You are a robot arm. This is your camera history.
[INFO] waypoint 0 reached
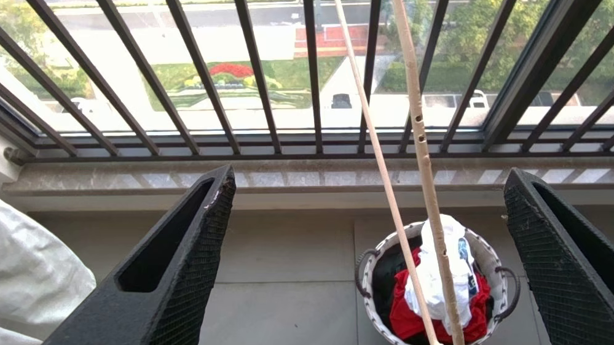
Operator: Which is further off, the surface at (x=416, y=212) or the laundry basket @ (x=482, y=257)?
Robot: the surface at (x=416, y=212)
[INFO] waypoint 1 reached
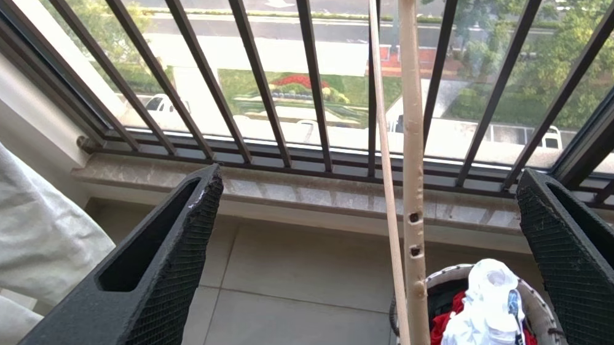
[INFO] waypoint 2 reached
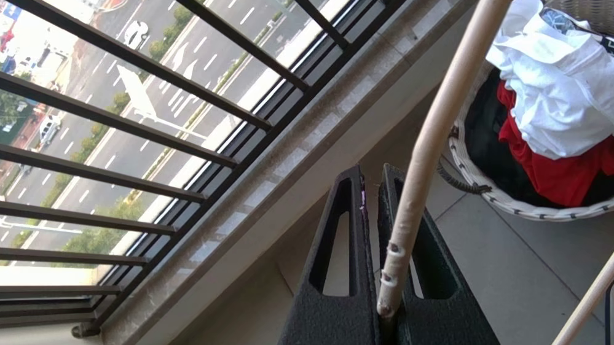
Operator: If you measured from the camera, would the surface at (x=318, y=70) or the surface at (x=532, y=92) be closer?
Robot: the surface at (x=532, y=92)
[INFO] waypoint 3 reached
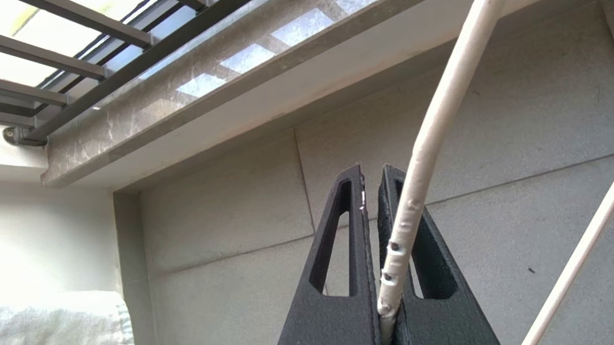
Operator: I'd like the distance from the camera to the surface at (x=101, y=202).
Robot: 112 cm
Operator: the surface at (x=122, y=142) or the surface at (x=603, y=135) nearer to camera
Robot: the surface at (x=603, y=135)
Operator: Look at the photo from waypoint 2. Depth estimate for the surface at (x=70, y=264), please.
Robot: 106 cm
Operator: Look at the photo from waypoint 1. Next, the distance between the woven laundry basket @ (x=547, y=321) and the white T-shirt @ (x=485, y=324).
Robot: 23 cm
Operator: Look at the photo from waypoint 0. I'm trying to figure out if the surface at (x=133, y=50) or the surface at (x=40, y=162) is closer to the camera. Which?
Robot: the surface at (x=133, y=50)
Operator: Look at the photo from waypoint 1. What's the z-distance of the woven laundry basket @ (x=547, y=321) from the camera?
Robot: 92 cm
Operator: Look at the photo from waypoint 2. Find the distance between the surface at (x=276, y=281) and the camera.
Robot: 127 cm
